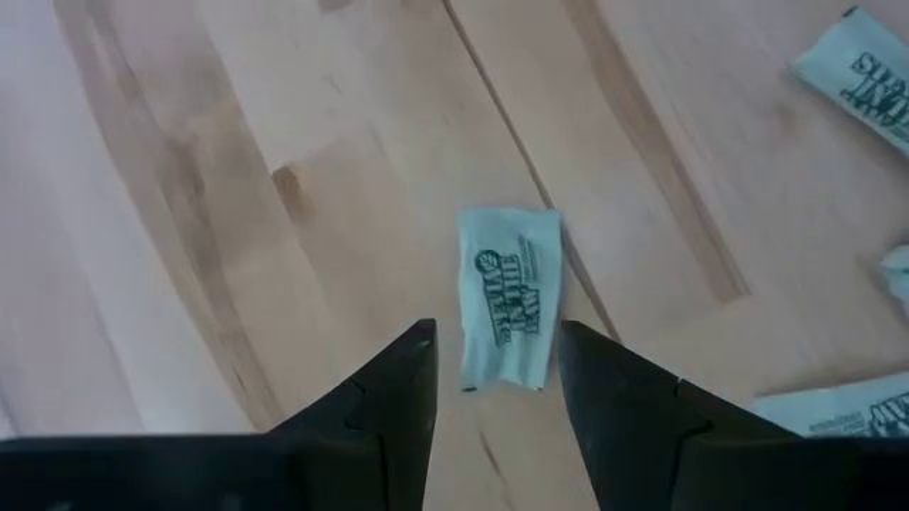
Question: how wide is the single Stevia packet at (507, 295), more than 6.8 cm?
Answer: No

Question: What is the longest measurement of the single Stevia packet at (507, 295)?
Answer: Roughly 5.8 cm

